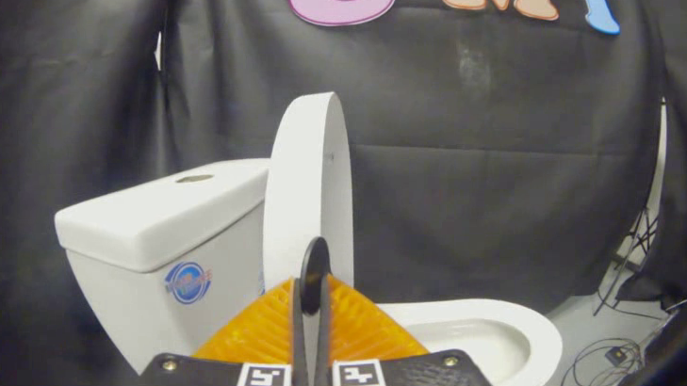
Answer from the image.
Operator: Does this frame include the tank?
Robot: Yep.
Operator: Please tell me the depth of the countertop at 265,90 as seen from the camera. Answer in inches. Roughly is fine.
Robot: This photo doesn't show any countertop.
